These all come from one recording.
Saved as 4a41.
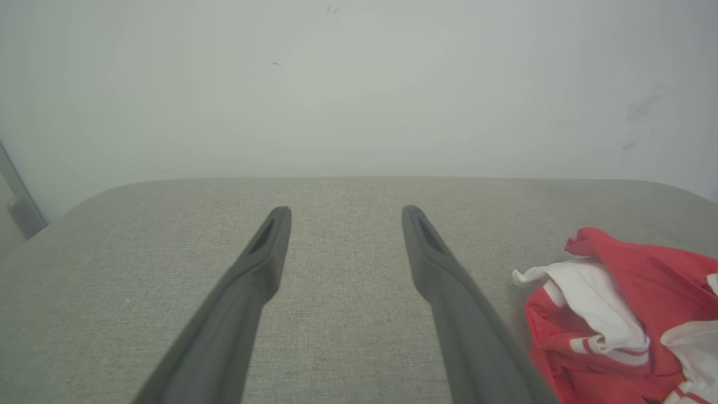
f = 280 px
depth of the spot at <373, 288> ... 26.0 centimeters
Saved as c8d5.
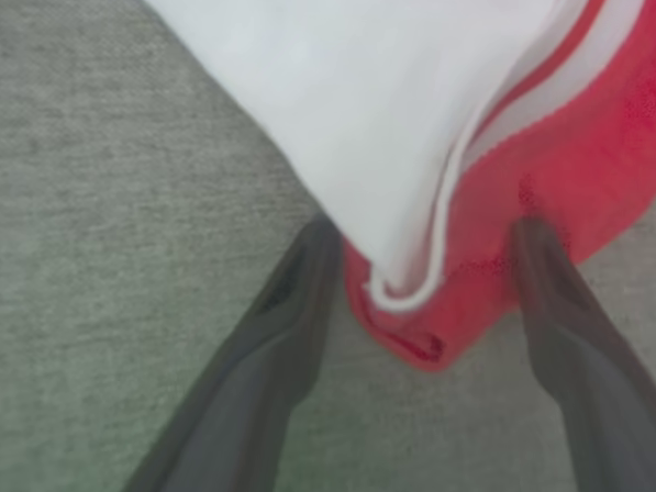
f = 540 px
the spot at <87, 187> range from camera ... 10.4 centimeters
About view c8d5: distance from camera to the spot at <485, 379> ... 10.5 centimeters
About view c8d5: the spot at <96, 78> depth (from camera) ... 10.4 centimeters
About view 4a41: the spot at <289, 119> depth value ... 57.7 centimeters
